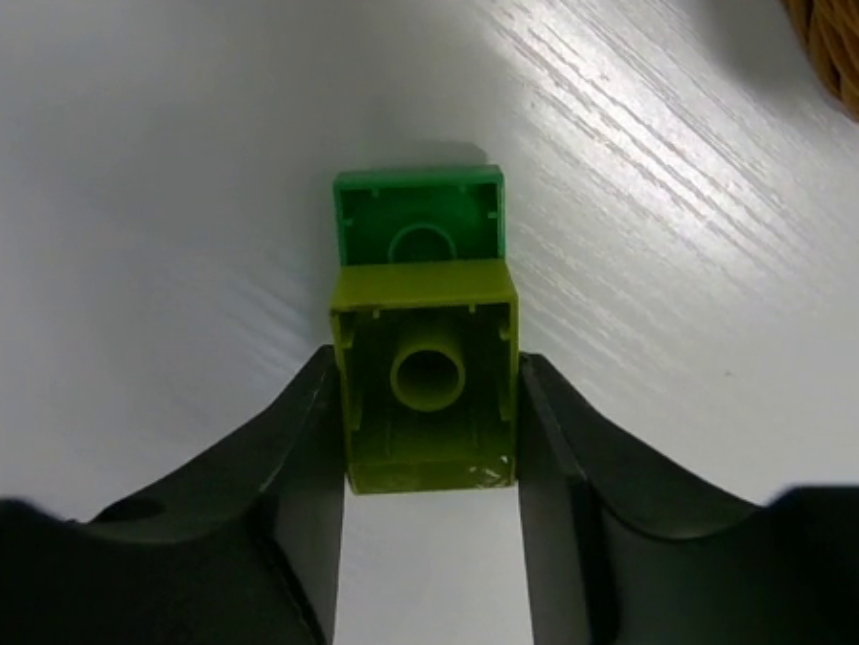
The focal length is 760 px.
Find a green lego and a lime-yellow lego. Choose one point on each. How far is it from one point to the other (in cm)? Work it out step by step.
Green lego: at (418, 217), depth ≈ 14.4 cm
Lime-yellow lego: at (429, 431), depth ≈ 14.4 cm
Gap in the image plane ≈ 4.1 cm
Depth gap = 14.4 - 14.4 = 0.0 cm
Straight-line distance = √(gap in the image plane² + depth gap²) = √(4.1² + 0.0²) = 4.1 cm
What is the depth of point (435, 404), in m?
0.134
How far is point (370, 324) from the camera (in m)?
0.138
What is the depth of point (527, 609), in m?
0.186
